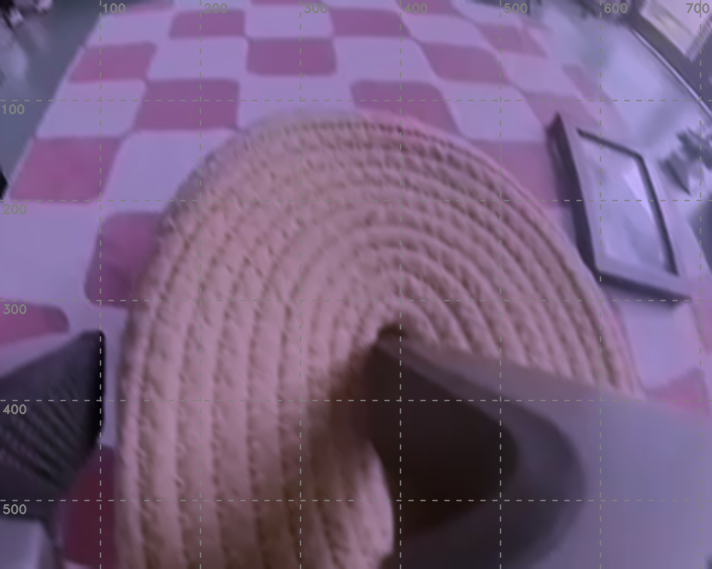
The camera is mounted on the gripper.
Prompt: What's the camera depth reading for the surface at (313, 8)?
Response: Looks like 0.301 m.

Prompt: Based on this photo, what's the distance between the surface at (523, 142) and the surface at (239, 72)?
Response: About 0.248 m.

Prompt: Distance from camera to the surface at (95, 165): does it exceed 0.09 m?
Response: yep

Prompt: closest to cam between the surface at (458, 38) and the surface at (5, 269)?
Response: Looks like the surface at (5, 269).

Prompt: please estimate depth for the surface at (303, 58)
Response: 0.265 m.

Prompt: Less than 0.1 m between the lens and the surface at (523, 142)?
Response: nope

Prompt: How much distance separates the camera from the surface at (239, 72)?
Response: Depth: 0.244 m.

